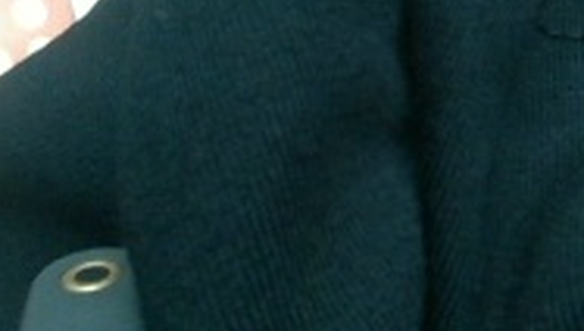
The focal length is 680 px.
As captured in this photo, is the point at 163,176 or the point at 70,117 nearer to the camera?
the point at 163,176

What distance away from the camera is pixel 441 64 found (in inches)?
2.59

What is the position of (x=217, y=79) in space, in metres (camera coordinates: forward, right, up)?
(0.067, -0.007, 0.008)

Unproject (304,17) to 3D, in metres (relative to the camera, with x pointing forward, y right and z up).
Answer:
(0.066, 0.001, 0.015)

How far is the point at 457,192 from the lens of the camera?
0.064m

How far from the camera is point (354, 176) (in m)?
0.064

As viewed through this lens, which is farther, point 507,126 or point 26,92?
point 26,92

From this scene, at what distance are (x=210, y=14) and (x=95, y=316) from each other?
0.033 metres

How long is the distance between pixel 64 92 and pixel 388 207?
7.9 centimetres

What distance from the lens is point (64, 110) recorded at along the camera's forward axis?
0.121m

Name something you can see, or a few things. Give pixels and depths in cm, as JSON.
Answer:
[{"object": "bunched black garment", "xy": [398, 120], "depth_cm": 6.7}]

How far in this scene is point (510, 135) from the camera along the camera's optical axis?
65 mm

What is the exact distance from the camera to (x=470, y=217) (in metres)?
0.063

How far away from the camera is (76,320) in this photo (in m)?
0.072

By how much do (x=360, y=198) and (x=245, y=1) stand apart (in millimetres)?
23

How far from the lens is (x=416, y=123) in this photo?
6.7 cm
